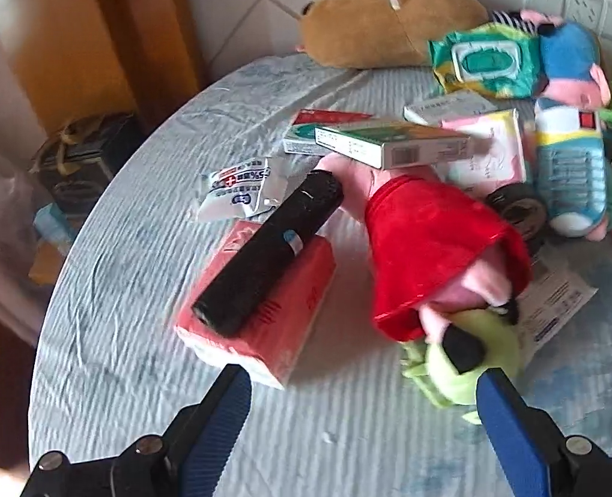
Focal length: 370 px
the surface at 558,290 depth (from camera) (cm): 25.5
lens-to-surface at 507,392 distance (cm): 8.7
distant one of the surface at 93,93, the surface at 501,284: surface at 93,93
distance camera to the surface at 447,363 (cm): 21.5
